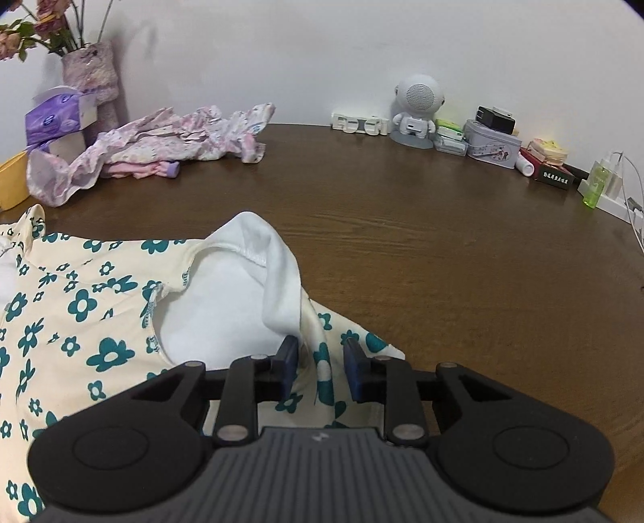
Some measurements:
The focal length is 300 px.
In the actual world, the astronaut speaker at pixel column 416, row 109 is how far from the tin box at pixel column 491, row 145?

152 mm

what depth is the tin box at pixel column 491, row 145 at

445 mm

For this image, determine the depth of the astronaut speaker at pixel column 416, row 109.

443 mm

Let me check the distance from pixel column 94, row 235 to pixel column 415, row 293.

315 mm

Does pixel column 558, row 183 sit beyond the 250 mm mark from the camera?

Yes

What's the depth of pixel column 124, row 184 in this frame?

331 mm

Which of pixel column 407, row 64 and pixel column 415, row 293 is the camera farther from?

Pixel column 407, row 64

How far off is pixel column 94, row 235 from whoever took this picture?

247 mm

